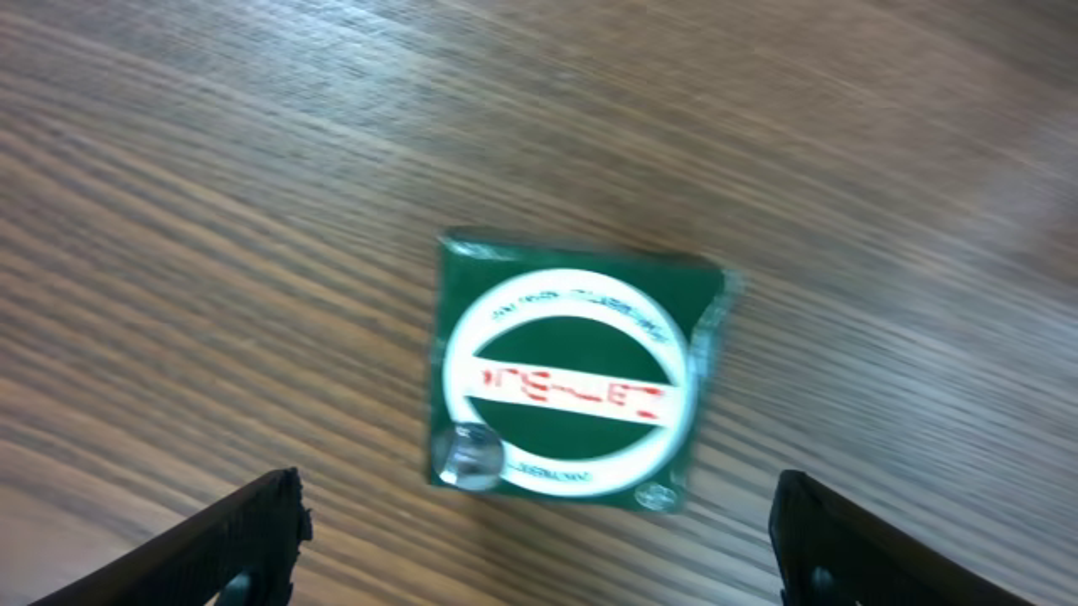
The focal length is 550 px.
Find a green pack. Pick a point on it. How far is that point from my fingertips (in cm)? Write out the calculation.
Where the fingertips would meet: pixel (536, 498), depth ≈ 9.5 cm
Green pack: pixel (575, 354), depth ≈ 13.3 cm
Ahead = object depth − fingertip depth = 13.3 − 9.5 = 3.8 cm
Right of the fingertips ≈ 0.9 cm
Down from the fingertips ≈ -2.2 cm
Distance = √(ahead² + right² + down²) = √(3.8² + 0.9² + (-2.2)²) = 4.5 cm
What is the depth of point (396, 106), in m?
0.14
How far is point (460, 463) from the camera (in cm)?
14.1
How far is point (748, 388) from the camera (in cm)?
15.2
